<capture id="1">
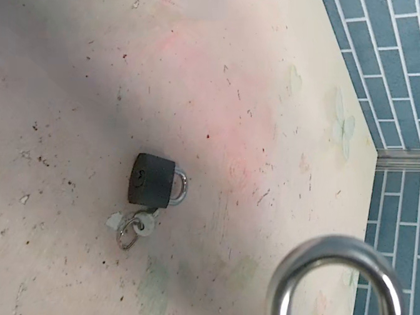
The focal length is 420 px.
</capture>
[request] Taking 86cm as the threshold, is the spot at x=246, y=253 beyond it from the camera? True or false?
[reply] false
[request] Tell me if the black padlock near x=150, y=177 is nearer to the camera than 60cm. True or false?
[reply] true
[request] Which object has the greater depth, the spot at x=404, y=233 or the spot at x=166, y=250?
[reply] spot at x=404, y=233
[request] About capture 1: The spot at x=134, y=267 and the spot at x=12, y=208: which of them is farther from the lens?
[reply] spot at x=134, y=267
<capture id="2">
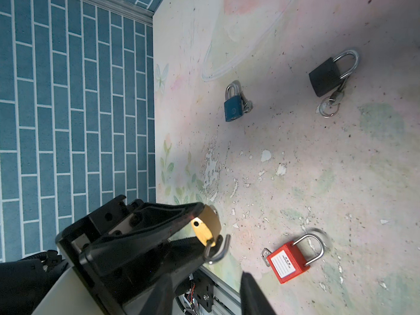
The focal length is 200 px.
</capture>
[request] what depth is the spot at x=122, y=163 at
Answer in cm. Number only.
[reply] 71.3
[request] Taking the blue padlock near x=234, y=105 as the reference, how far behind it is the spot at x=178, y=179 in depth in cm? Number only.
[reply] 19.7
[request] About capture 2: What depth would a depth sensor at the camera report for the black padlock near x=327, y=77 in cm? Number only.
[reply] 24.8
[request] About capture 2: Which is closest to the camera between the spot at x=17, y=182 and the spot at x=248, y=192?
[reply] spot at x=248, y=192
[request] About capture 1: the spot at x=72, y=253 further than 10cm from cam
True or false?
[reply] true
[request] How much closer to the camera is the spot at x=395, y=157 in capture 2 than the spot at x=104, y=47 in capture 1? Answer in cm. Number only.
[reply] 8.6
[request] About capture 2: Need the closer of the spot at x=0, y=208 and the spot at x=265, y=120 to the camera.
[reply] spot at x=265, y=120
